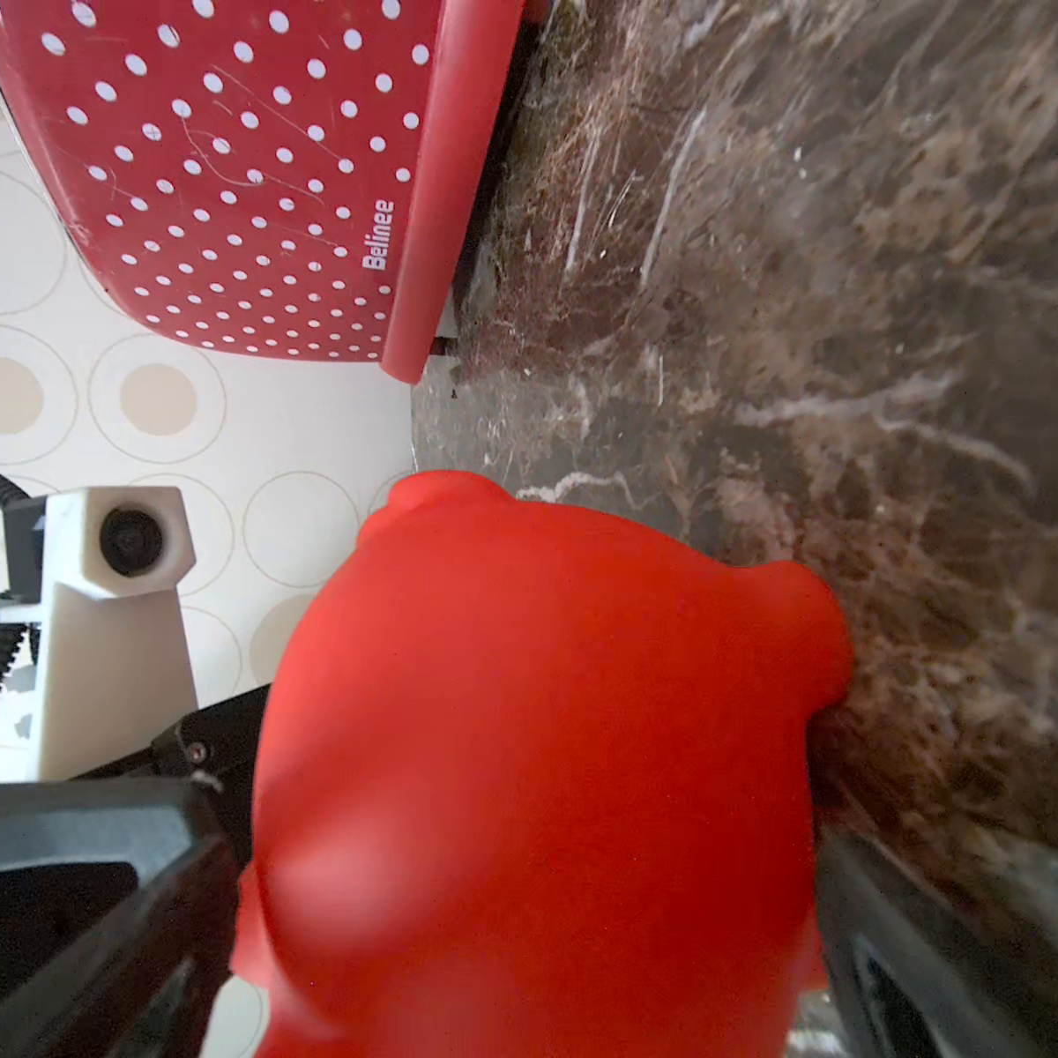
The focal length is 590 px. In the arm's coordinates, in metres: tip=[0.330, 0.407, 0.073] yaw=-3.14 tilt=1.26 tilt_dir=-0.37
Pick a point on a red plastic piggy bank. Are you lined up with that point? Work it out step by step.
Red plastic piggy bank: pixel (525, 879)
Going straight down, the gripper lands at: (529, 863)
Gap right in the image ≈ 0.012 m
Gap up in the image ≈ 0.007 m, after correcting for the viewing angle (in raw pixels, the point is below the landing spot)
Image right, in the arm's axes = (cos(yaw), sin(yaw)) = (cos(-3.14), sin(-3.14)) = (-1.000, -0.002)
Image up, in the arm's axes = (-sin(yaw), cos(yaw)) = (0.002, -1.000)
Move = gap right × image right + gap up × image up = 0.012 × (-1.000, -0.002) + 0.007 × (0.002, -1.000) = (-0.012, -0.007) m
New position = tip + move = (0.330, 0.407) + (-0.012, -0.007) = (0.318, 0.400) m
Distance to move = √((-0.012)² + (-0.007)²) = 0.014 m
Lined up (within 0.02 m)? 0.014 < 0.02, so yes
